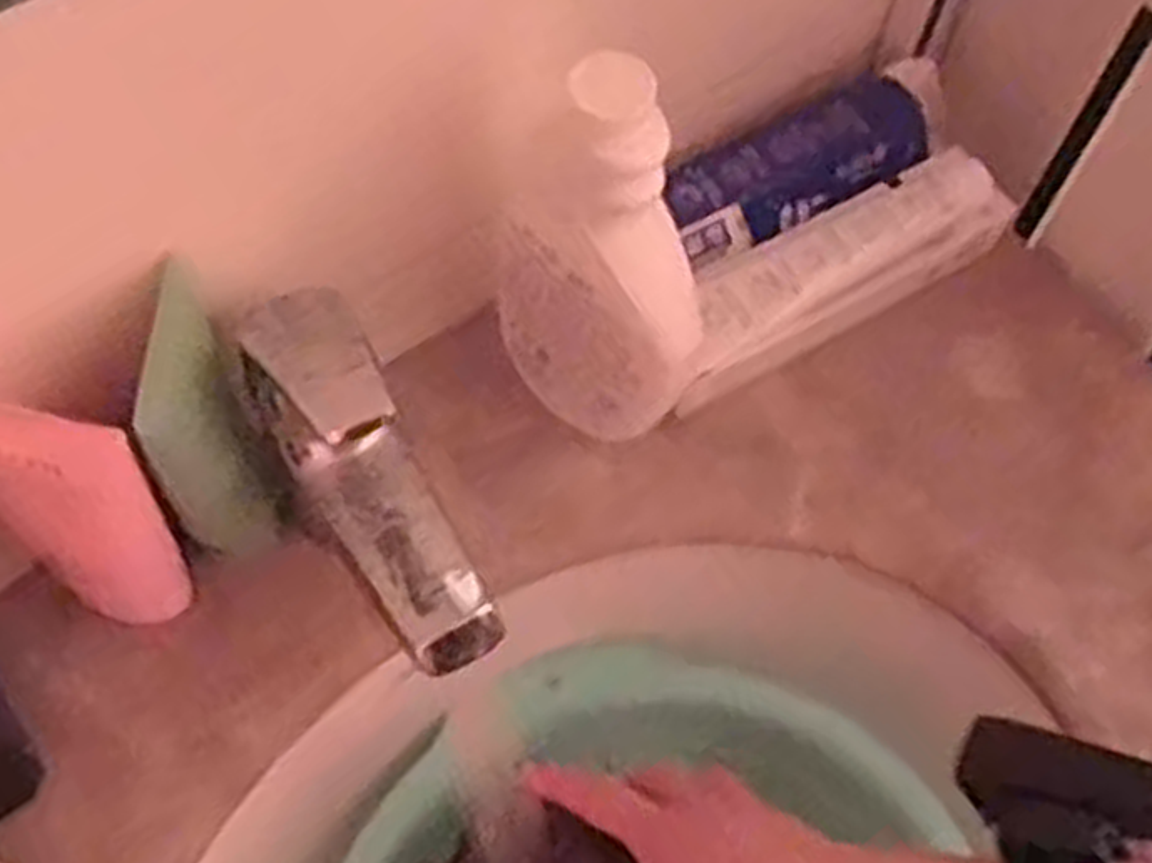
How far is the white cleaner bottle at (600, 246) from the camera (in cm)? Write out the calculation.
Endpoints: (579, 58), (643, 435)
Real size ≈ 15.4 cm
Size in the image = √((643 − 579)² + (435 − 58)²) = 382 px
Focal length ≈ 1330 px
Depth = focal length × real size ÷ size in the image = 1330 × 15.4 ÷ 382 = 53.6 cm
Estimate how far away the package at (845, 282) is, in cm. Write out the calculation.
Endpoints: (684, 387), (1015, 212)
Real size ≈ 17.9 cm
Size in the image = √((1015 − 684)² + (387 − 212)²) = 374 px
Depth = focal length × real size ÷ size in the image = 1330 × 17.9 ÷ 374 = 63.7 cm
